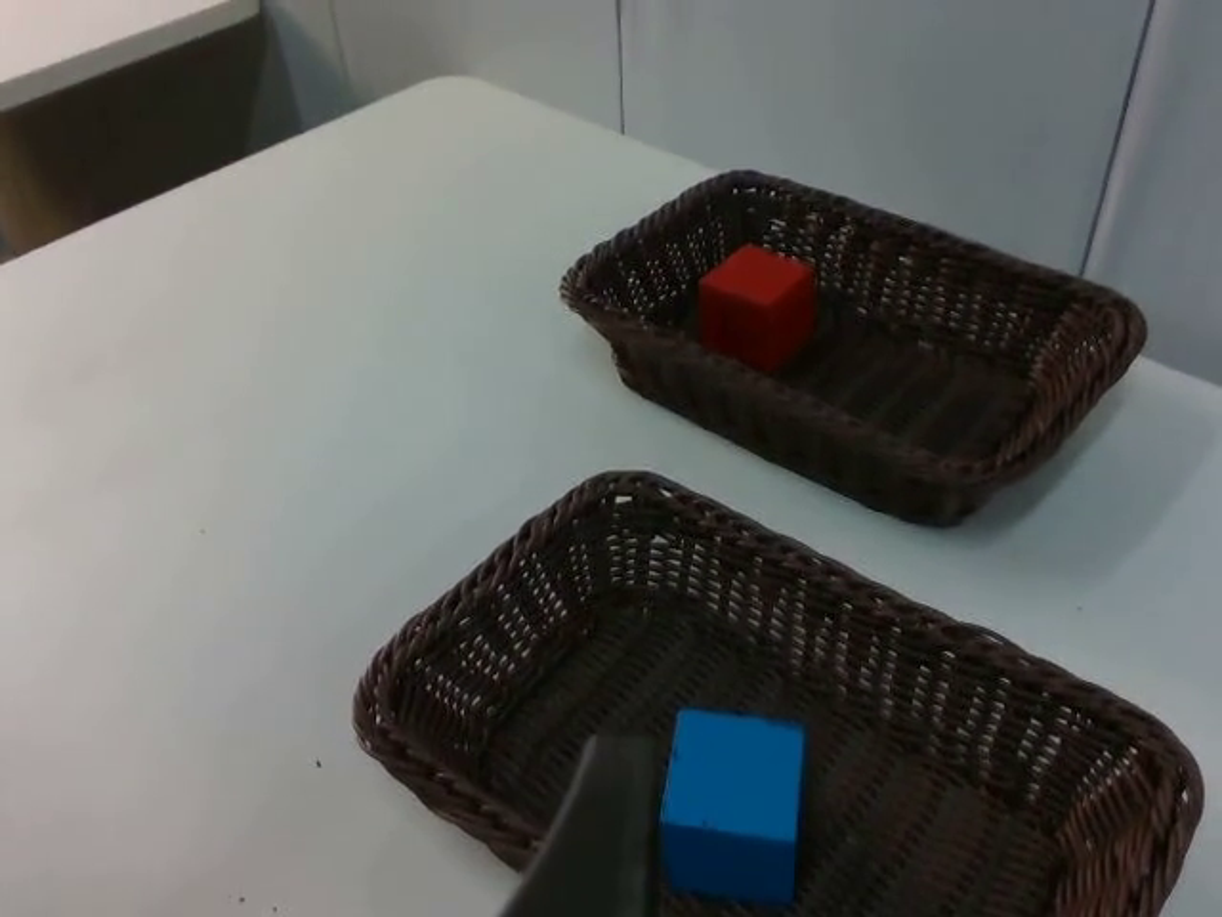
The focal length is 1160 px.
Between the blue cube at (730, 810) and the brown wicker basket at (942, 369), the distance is 36 cm.
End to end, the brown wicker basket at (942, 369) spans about 29 cm.
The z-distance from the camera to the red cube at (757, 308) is 66 cm.
